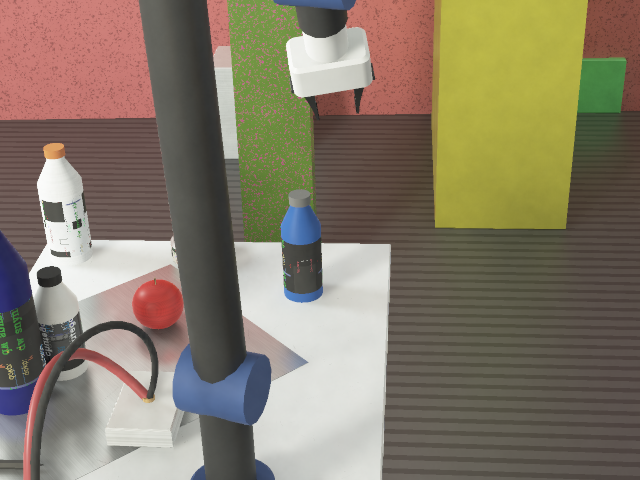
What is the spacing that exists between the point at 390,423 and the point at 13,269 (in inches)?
51.97

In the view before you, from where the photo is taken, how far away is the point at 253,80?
260.1 centimetres

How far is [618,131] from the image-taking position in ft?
12.294

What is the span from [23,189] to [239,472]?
8.397 ft

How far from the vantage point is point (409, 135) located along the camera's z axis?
12.363 ft

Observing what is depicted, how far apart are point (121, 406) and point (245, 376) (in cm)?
29.8

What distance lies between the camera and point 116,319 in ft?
4.913

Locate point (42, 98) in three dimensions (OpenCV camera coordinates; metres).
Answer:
(-1.030, -0.525, 3.951)

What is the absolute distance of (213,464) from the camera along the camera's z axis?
1.110 m

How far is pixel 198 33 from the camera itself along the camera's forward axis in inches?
33.92

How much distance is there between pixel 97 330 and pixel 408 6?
292.8cm

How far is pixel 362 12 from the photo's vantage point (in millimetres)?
3753

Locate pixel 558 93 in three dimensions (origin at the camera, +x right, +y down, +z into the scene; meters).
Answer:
(0.657, -0.404, 2.933)

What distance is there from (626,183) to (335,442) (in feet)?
7.810

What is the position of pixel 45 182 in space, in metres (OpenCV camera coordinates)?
(-0.405, -0.085, 1.572)

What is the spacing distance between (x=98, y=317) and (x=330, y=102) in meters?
2.523

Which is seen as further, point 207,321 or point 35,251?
point 35,251

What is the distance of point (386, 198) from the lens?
10.994 feet

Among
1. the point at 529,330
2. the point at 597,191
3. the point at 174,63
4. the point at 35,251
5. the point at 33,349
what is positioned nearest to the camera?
the point at 174,63

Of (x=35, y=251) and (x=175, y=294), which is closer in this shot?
(x=175, y=294)

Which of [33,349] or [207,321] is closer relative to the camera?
[207,321]

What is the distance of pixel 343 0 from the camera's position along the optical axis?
1.084 m

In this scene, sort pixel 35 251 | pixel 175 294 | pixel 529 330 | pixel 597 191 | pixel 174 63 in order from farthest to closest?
pixel 597 191
pixel 35 251
pixel 529 330
pixel 175 294
pixel 174 63
